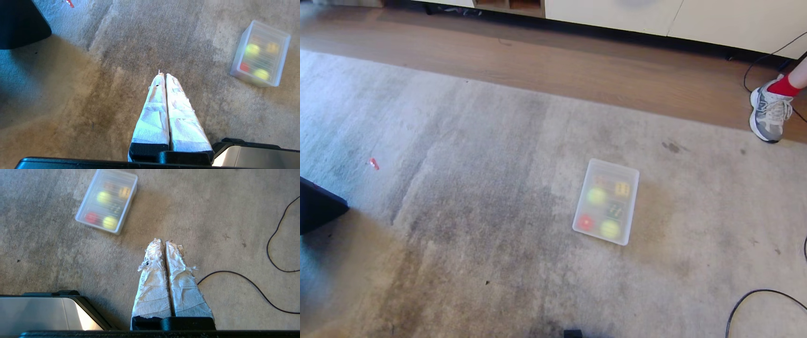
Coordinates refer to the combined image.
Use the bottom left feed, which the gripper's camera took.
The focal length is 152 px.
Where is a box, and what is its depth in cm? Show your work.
Pixel: (81, 214)
Edge pixels: (87, 190), (129, 207)
Size in pixels = sqrt((129 - 87)**2 + (207 - 190)**2) = 45 px
Physical size ~ 19.0 cm
Depth = focal length * physical size / size in pixels = 152 * 19.0 / 45 = 64.2 cm
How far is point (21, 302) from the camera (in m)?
0.382
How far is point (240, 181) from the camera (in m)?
0.706
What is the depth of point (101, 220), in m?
0.626
